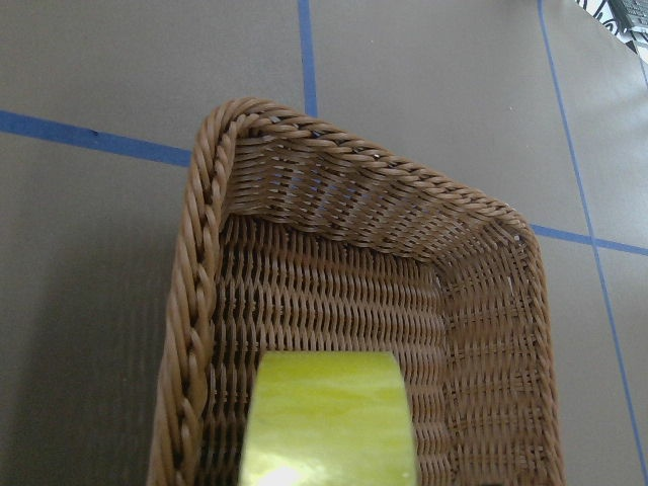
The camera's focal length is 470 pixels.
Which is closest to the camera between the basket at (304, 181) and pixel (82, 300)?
Pixel (82, 300), I think.
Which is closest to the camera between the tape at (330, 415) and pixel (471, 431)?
The tape at (330, 415), I think.
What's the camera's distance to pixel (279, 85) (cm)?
About 30.8cm from the camera.
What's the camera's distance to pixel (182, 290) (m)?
Maybe 0.167m.
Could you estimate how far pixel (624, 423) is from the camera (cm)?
Close to 48.7cm.
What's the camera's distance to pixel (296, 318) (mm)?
Looks like 256mm.
